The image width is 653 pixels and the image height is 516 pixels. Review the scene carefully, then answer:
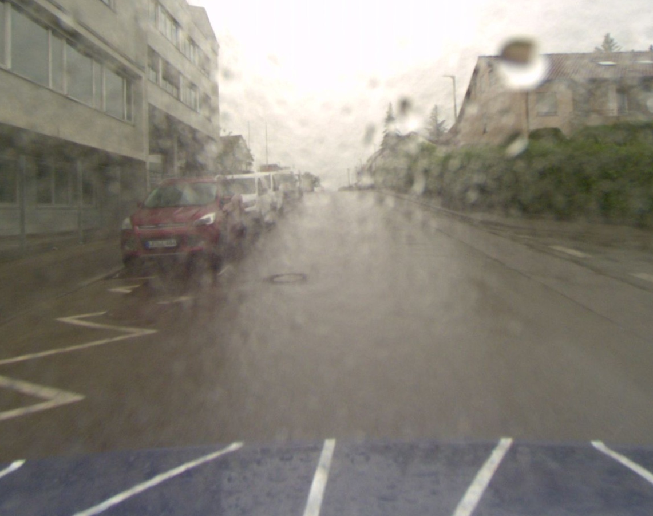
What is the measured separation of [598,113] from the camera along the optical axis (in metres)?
28.5

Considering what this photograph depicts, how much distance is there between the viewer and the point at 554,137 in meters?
23.4

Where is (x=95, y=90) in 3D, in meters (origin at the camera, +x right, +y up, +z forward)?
(-8.06, 5.83, 17.55)

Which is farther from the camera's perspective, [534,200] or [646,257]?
[534,200]

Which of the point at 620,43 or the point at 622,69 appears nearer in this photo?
the point at 622,69

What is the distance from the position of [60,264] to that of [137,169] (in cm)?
1195

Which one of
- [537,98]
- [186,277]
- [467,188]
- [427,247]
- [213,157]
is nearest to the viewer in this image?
[186,277]

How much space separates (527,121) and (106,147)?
69.7 ft

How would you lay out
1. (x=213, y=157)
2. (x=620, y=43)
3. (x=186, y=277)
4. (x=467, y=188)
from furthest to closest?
(x=620, y=43) > (x=213, y=157) > (x=467, y=188) > (x=186, y=277)

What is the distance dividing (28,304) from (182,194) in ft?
12.4

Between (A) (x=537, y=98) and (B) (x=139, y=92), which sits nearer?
(B) (x=139, y=92)

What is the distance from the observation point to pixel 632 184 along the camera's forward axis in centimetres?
1399

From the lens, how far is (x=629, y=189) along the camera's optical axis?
14.1 metres

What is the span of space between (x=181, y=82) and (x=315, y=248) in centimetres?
2725

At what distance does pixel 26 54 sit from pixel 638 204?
19.1 m

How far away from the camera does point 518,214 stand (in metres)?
17.8

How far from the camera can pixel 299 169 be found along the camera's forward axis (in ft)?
134

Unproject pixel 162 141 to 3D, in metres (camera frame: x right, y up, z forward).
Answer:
(-14.57, 10.34, 45.28)

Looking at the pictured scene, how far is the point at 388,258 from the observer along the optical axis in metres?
10.5

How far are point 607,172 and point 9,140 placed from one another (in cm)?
1637

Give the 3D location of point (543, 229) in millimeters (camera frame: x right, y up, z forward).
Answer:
(5942, 818, 14196)

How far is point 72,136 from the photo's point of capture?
15252 mm

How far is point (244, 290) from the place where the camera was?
8147mm
